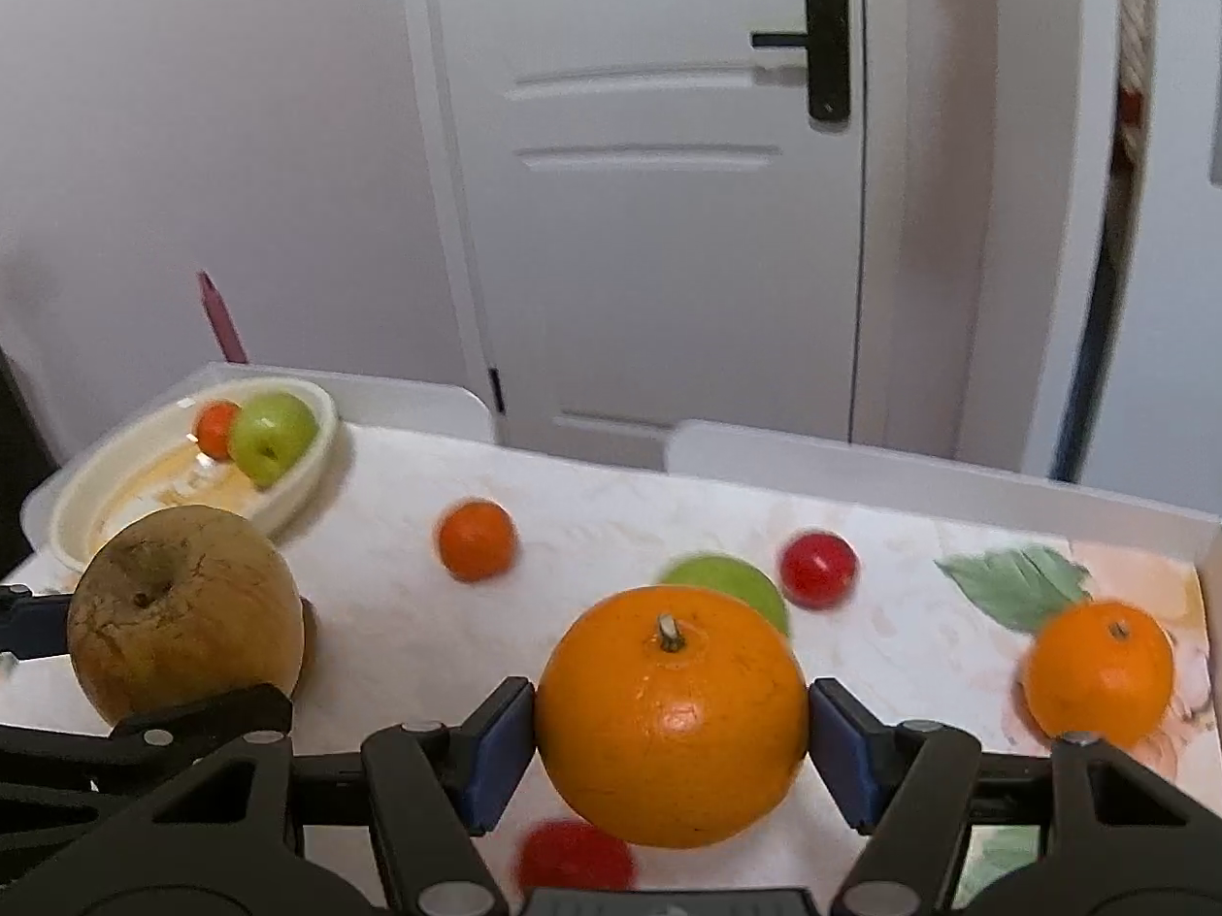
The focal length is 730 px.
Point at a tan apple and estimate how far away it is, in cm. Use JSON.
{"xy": [183, 608], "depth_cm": 15.0}
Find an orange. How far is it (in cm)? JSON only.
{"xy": [669, 696], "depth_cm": 11.8}
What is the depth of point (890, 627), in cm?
28.2
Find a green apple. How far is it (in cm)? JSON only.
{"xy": [276, 424], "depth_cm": 35.7}
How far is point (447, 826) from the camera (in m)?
0.071
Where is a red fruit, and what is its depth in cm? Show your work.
Position in the image: (820, 565)
Opposite edges: (779, 570), (857, 570)
Size in pixels = 857 - 779 = 78 px
Actual size ~ 3.1 cm
Depth = focal length * actual size / size in pixels = 730 * 3.1 / 78 = 29.0 cm
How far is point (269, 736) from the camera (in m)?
0.088
